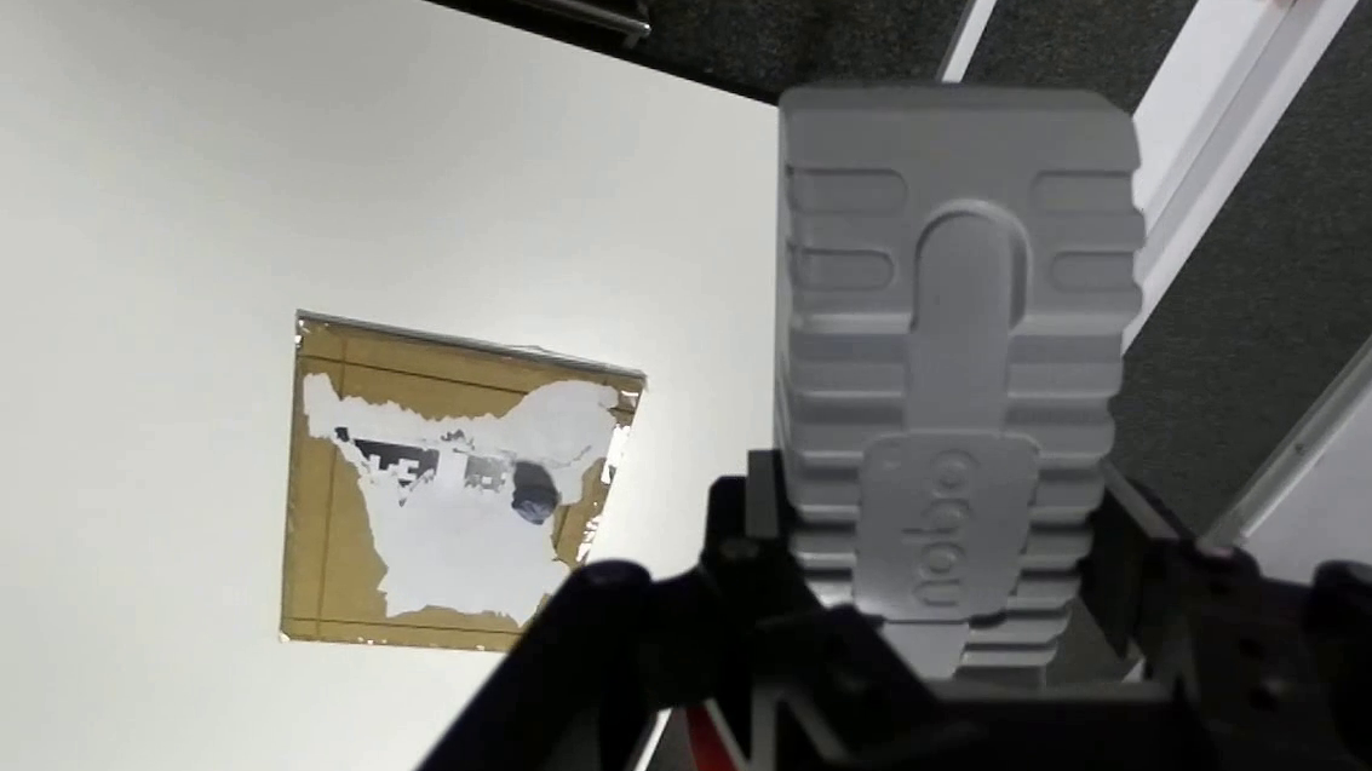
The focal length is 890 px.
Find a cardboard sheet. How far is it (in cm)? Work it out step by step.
Position in the image: (329, 535)
Edge pixels: (289, 475), (609, 494)
Apparent span = √((609 − 289)² + (494 − 475)²) = 321 px
Actual span ≈ 19.7 cm
Distance = focal length × actual span / apparent span = 890 × 19.7 / 321 = 54.6 cm
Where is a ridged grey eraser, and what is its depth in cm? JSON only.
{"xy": [963, 366], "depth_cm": 13.8}
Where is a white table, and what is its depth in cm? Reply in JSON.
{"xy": [183, 209], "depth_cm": 44.7}
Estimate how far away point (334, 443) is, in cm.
54.3
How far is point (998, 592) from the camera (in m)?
0.155
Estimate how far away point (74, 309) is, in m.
0.466
